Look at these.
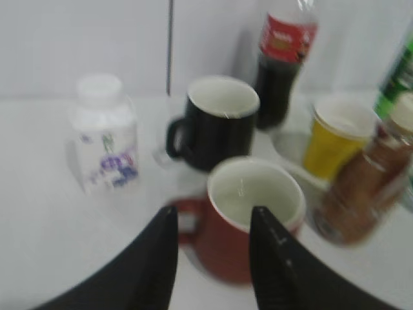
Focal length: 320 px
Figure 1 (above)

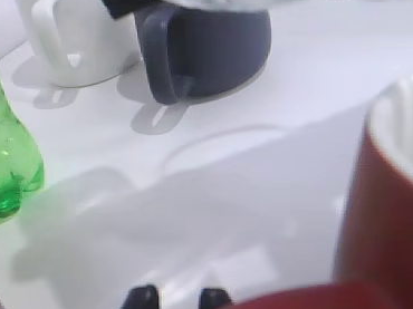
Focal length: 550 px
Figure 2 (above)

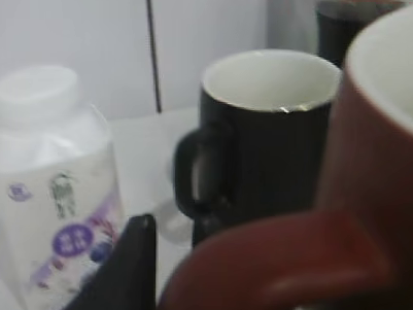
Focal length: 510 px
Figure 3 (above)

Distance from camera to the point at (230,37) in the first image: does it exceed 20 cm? yep
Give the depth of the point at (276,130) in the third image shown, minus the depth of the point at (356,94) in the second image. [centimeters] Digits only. -6.2
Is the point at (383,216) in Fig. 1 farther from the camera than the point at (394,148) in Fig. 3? yep
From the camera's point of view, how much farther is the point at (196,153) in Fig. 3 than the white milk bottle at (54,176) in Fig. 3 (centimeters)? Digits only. 4.4
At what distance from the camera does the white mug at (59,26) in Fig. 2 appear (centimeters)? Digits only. 37.7
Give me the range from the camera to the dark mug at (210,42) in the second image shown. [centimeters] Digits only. 33.4
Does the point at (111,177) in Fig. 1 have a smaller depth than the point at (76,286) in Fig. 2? nope
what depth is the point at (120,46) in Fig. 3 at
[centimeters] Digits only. 40.5
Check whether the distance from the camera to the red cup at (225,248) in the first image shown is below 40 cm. yep
